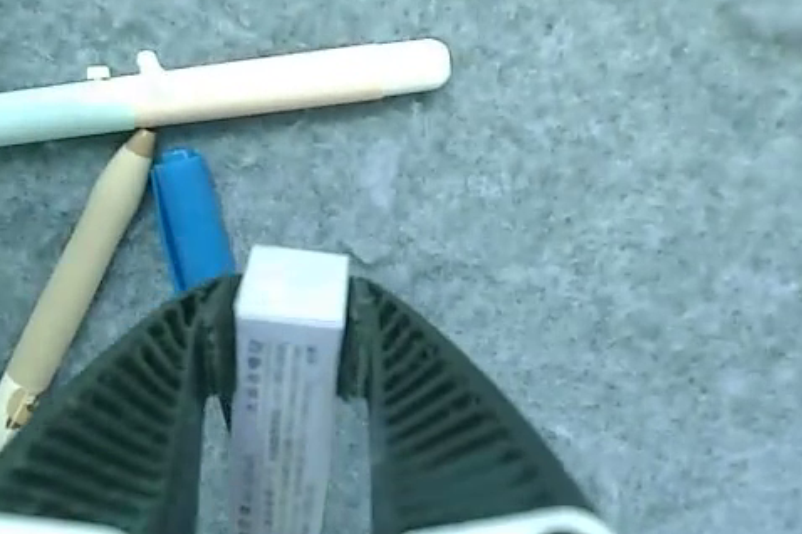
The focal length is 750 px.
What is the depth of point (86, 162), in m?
0.180
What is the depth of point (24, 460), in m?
0.085
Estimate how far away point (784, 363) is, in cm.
17.8
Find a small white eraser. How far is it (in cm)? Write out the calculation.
Location: (284, 408)
Edge pixels: (231, 400), (335, 410)
Apparent span = √((335 − 231)² + (410 − 400)²) = 104 px
Real span ≈ 1.6 cm
Distance from the camera = focal length × real span ÷ apparent span = 750 × 1.6 ÷ 104 = 11.5 cm
